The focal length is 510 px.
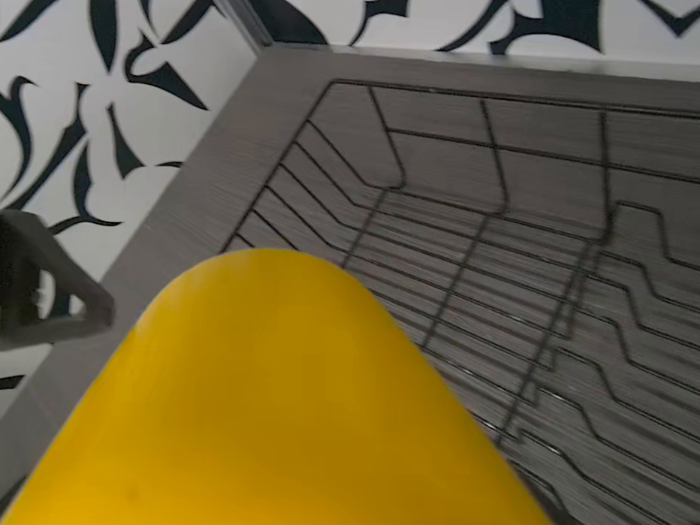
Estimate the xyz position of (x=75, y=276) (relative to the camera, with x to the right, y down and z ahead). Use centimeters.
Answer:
(-12.8, 0.6, 21.9)

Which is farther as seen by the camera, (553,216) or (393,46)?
(393,46)

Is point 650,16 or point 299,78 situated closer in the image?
point 650,16

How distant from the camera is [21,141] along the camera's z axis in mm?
627

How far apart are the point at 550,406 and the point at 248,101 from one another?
57.1 cm

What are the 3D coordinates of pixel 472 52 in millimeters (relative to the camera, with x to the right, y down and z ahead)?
(144, -244, 630)

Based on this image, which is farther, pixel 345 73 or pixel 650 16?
pixel 345 73

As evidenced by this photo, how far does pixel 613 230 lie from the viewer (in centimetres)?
43.8

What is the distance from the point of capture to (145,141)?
76.7cm

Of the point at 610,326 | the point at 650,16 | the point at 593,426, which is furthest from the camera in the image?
the point at 650,16

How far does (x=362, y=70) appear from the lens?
66.9 centimetres

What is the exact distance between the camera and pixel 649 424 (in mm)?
371

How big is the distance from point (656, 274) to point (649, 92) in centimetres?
17.2

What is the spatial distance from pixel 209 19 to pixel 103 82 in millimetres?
207

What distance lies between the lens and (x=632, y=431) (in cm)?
37.3

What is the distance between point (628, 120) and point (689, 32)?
9.0 centimetres

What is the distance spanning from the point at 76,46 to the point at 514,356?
659 millimetres

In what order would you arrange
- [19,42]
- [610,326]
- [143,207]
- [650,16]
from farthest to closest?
[143,207] → [19,42] → [650,16] → [610,326]

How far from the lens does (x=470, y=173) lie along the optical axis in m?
0.522

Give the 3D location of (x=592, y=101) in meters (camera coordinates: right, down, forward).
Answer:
(0.221, -0.144, 0.502)

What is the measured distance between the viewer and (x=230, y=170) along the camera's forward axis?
2.273 ft

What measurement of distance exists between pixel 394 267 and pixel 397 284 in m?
0.015

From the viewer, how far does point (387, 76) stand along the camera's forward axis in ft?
2.105
